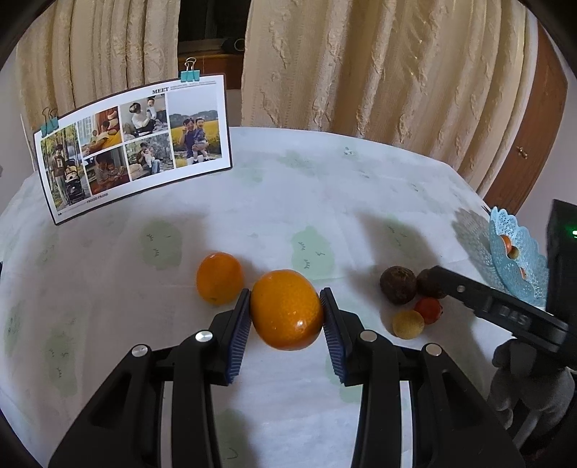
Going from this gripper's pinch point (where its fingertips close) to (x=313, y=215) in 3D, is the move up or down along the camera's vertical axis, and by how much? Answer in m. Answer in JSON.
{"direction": "up", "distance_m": 0.060}

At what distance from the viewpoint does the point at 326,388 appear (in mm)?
132

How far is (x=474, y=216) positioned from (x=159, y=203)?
1.805 feet

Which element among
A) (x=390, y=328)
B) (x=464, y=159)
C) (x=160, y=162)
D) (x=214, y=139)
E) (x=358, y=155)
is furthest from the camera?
(x=464, y=159)

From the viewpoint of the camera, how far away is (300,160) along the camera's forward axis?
0.344 metres

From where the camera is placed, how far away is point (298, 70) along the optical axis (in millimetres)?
453

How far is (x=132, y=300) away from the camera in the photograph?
0.155m

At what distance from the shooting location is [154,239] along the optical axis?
204 millimetres

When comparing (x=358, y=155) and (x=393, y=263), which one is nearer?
(x=393, y=263)

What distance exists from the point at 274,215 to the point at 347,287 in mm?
113

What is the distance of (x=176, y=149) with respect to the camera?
0.829 ft

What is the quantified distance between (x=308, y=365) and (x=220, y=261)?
0.338 feet

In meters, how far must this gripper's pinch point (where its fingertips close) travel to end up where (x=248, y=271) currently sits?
0.073

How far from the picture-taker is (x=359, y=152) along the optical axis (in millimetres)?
397

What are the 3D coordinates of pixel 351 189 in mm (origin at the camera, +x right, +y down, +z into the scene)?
(95, -69, 305)

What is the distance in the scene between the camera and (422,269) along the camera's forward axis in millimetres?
220

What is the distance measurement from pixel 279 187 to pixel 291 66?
41.6 centimetres

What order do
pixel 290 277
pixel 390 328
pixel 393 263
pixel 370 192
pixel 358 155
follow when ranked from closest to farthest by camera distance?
1. pixel 290 277
2. pixel 390 328
3. pixel 393 263
4. pixel 370 192
5. pixel 358 155

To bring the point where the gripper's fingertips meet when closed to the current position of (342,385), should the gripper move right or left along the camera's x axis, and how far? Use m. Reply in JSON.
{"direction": "right", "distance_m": 0.042}

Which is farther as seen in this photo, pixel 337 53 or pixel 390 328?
pixel 337 53

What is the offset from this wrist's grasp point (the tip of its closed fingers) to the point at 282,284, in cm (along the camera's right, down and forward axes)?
(-0.2, -1.2, -2.5)

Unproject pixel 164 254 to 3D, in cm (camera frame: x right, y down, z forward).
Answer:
(-11.8, 1.7, 19.3)

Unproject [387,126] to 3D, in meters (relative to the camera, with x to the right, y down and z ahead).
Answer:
(0.329, -0.361, 0.603)

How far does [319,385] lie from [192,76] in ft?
1.171

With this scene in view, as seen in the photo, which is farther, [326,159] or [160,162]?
[326,159]

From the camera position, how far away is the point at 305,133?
0.377m

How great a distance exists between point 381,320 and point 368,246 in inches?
3.47
